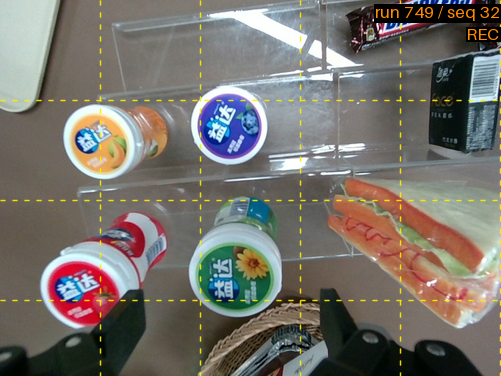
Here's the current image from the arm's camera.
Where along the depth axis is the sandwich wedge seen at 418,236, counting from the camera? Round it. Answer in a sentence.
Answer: In camera coordinates, the sandwich wedge seen at 418,236 has a depth of 17 cm.
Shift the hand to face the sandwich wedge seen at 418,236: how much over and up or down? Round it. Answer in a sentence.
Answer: Along its own axes, the gripper should go toward the sandwich wedge seen at 418,236 by 10 cm right and 2 cm up.
